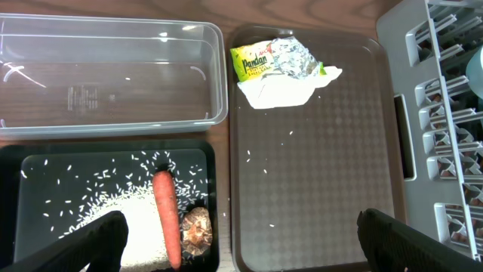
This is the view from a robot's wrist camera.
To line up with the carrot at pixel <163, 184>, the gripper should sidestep left.
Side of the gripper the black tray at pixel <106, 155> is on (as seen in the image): left
